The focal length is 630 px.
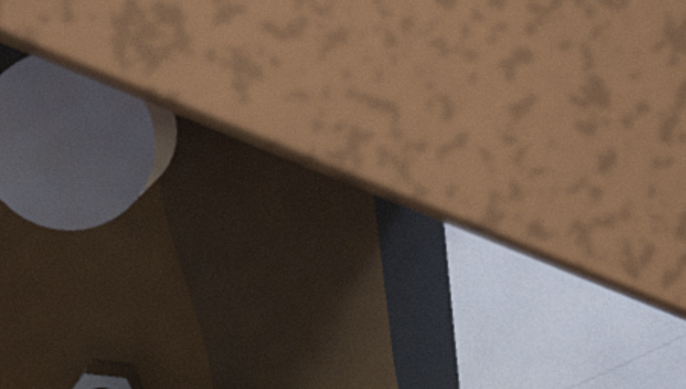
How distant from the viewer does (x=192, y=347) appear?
0.142 metres

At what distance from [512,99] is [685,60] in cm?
1.1

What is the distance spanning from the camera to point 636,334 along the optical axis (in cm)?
15.9

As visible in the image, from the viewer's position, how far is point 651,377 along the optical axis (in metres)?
0.162

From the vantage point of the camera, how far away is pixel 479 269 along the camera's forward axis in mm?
151

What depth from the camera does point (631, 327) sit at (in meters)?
0.159

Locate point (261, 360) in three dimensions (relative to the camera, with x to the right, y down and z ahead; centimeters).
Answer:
(-1.9, 3.9, 14.5)

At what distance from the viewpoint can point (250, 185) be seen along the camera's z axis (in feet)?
0.454

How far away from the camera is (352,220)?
0.143 metres

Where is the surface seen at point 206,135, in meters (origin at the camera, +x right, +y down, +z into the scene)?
(-0.030, -0.013, 0.135)

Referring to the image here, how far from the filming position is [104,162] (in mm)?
99

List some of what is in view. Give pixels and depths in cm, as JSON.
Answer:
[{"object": "cylinder", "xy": [69, 145], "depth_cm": 9.7}, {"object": "box", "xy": [419, 23], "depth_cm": 4.3}]
